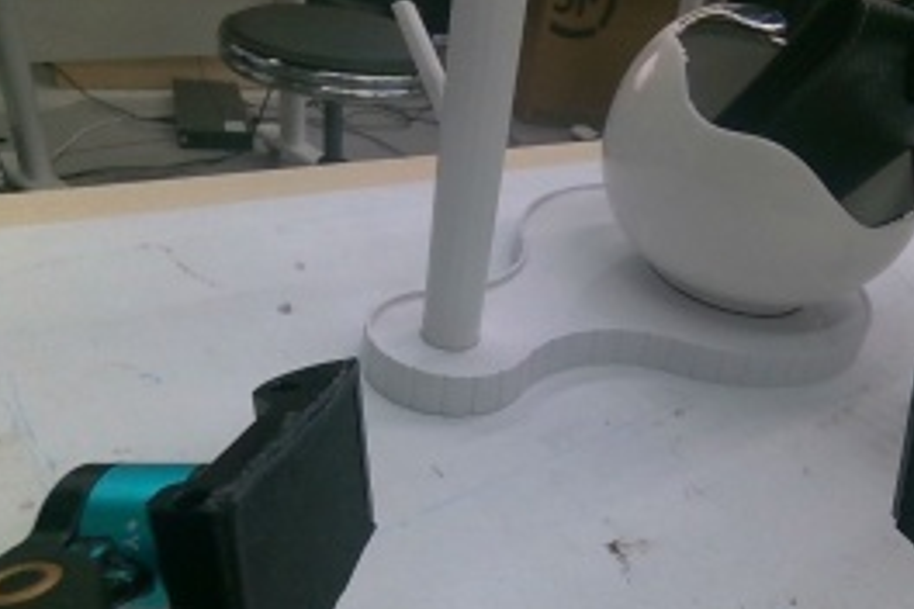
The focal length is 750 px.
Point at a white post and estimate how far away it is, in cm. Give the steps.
Pixel: (462, 115)
Edges: (439, 160), (501, 168)
Apparent size = √((501 − 439)² + (168 − 160)²) = 63 px
Physical size ≈ 1.8 cm
Depth = focal length × physical size ÷ apparent size = 750 × 1.8 ÷ 63 = 21.4 cm
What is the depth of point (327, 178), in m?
0.384
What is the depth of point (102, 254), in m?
0.286
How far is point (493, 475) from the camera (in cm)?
22.9
